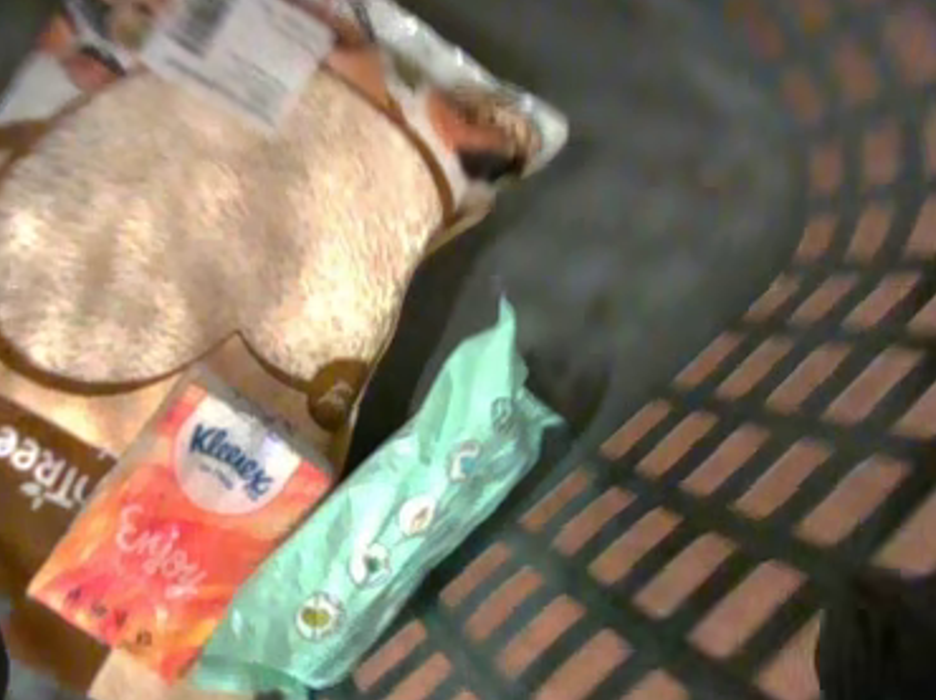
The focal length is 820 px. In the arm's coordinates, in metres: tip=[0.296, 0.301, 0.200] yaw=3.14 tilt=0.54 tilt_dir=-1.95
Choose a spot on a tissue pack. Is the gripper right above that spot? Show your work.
Tissue pack: at (175, 524)
Spot straight below the gripper: (307, 478)
Offset right in the picture ≈ -0.035 m
Offset up in the picture ≈ -0.011 m
Picture right, in the arm's axes = (cos(yaw), sin(yaw)) = (cos(3.14), sin(3.14)) = (-1.000, 0.002)
Picture up, in the arm's axes = (-sin(yaw), cos(yaw)) = (-0.002, -1.000)
Move = offset right · picture right + offset up · picture up = -0.035 · (-1.000, 0.002) + (-0.011) · (-0.002, -1.000) = (0.035, 0.011) m
Target = tip + move = (0.296, 0.301) + (0.035, 0.011) = (0.331, 0.312) m
Distance to move = √(0.035² + 0.011²) = 0.037 m
Lined up (within 0.02 m)? 0.037 ≥ 0.02, so no
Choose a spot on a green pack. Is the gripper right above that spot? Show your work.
Green pack: at (403, 516)
Spot straight below the gripper: (307, 478)
Offset right in the picture ≈ 0.025 m
Offset up in the picture ≈ -0.010 m
Picture right, in the arm's axes = (cos(yaw), sin(yaw)) = (cos(3.14), sin(3.14)) = (-1.000, 0.002)
Picture up, in the arm's axes = (-sin(yaw), cos(yaw)) = (-0.002, -1.000)
Move = offset right · picture right + offset up · picture up = 0.025 · (-1.000, 0.002) + (-0.010) · (-0.002, -1.000) = (-0.025, 0.010) m
Target = tip + move = (0.296, 0.301) + (-0.025, 0.010) = (0.271, 0.311) m
Distance to move = √((-0.025)² + 0.010²) = 0.027 m
Lined up (within 0.02 m)? 0.027 ≥ 0.02, so no
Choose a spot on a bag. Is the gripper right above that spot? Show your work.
Bag: at (190, 261)
Spot straight below the gripper: (307, 478)
Offset right in the picture ≈ -0.034 m
Offset up in the picture ≈ 0.063 m
Picture right, in the arm's axes = (cos(yaw), sin(yaw)) = (cos(3.14), sin(3.14)) = (-1.000, 0.002)
Picture up, in the arm's axes = (-sin(yaw), cos(yaw)) = (-0.002, -1.000)
Move = offset right · picture right + offset up · picture up = -0.034 · (-1.000, 0.002) + 0.063 · (-0.002, -1.000) = (0.034, -0.063) m
Target = tip + move = (0.296, 0.301) + (0.034, -0.063) = (0.330, 0.238) m
Distance to move = √(0.034² + (-0.063)²) = 0.072 m
Lined up (within 0.02 m)? 0.072 ≥ 0.02, so no
